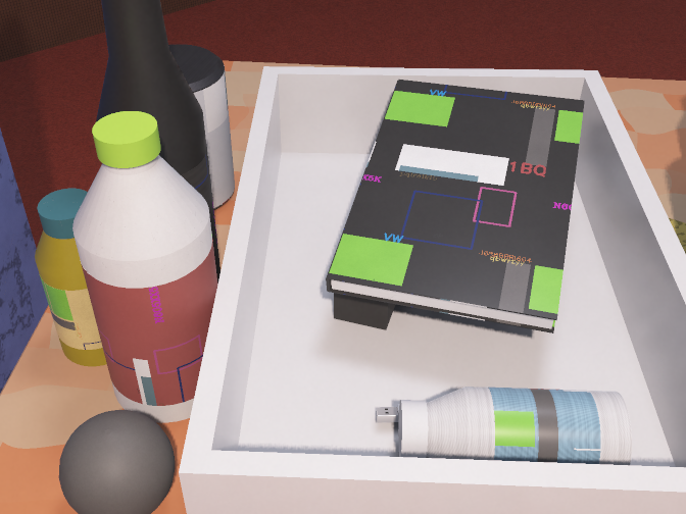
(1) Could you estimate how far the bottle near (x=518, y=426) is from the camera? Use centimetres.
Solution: 40.2 centimeters
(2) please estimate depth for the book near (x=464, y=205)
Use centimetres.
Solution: 50.0 centimeters
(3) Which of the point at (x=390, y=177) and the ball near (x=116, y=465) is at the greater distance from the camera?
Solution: The point at (x=390, y=177)
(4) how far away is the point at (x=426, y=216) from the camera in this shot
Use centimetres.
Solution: 49.5 centimeters
